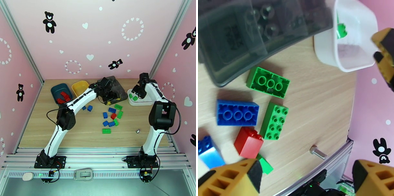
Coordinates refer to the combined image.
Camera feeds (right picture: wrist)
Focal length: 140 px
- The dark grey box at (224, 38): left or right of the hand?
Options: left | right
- left
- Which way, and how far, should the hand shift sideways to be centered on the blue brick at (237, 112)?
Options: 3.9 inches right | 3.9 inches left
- 3.9 inches left
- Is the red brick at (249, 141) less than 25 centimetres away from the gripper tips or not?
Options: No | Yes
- Yes
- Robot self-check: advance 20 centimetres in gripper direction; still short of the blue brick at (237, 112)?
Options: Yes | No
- No
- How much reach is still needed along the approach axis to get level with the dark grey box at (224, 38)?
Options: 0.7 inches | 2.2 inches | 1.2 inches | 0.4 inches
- 2.2 inches
